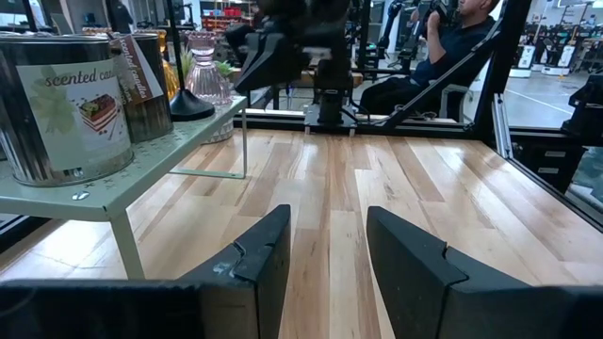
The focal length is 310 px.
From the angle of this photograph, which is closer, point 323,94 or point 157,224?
point 157,224

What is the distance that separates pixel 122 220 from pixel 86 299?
0.633ft

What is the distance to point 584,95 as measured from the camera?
68.4cm

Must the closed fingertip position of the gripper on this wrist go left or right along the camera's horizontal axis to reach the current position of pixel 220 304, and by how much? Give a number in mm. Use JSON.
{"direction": "left", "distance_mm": 21}

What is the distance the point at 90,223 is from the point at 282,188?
26.4 cm

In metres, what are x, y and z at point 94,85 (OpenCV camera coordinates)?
(-0.137, -0.057, 0.198)

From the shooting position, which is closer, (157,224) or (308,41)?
(308,41)

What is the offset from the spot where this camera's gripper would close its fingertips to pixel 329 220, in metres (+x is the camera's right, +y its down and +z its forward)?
(0.025, 0.046, 0.306)

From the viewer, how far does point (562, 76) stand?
3.54 m

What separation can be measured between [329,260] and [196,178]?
28.5cm

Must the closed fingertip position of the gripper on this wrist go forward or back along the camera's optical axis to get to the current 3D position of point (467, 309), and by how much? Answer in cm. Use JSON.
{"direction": "back", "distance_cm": 5.6}

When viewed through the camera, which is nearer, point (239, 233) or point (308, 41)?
point (308, 41)

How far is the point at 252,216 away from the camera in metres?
0.42

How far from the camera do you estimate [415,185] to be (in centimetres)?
51.2

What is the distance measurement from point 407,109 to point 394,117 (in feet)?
0.11

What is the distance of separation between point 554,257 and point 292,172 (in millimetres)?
381

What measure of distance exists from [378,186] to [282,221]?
1.424 feet

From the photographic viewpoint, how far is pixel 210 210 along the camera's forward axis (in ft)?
1.41

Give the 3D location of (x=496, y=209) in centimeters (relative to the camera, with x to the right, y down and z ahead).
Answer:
(28.5, 5.5, 44.9)

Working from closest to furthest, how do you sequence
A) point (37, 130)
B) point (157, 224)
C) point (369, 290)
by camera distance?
point (37, 130) → point (369, 290) → point (157, 224)

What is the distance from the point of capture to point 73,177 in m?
0.20

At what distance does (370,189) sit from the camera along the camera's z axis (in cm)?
49.7

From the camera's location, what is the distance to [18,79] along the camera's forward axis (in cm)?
17.4

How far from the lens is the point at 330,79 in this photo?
0.68m

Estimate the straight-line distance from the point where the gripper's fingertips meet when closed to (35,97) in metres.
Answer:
0.19

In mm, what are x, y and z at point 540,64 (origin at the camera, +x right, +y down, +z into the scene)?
(2790, -1275, 3555)

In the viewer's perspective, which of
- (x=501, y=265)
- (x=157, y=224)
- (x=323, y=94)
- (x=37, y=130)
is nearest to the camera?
(x=37, y=130)
